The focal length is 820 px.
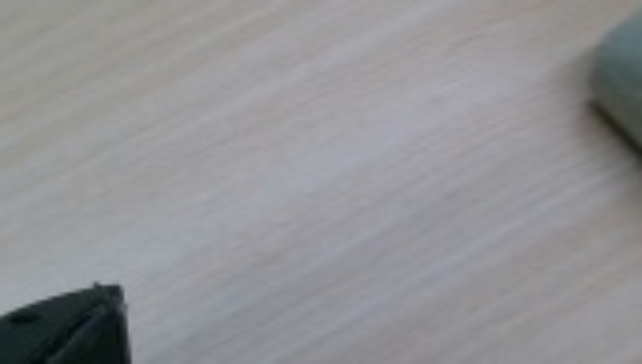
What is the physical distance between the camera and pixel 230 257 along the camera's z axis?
0.493 ft

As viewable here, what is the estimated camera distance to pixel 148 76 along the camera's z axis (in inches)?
6.69

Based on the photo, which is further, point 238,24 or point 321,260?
point 238,24

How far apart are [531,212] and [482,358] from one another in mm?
31

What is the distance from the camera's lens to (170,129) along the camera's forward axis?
164 millimetres

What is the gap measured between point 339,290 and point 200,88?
0.051 metres

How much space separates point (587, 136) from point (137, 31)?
0.304ft

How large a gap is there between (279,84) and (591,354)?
8.0 cm

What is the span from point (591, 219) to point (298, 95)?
6.2cm

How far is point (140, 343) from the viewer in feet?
0.469

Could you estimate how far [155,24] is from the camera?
176mm

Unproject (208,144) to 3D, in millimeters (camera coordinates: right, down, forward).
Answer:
(-20, -7, 162)

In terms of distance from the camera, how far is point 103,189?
0.158 meters

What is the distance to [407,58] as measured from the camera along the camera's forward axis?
170 mm

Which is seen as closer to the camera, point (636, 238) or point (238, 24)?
point (636, 238)

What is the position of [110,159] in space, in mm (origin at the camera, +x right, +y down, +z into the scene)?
(-38, -4, 161)

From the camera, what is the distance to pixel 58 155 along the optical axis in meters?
0.162

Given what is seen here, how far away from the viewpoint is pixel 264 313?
145 millimetres

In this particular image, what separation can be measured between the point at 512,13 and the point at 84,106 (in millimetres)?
88

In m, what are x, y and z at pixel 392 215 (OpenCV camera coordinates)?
(0.014, 0.006, 0.153)
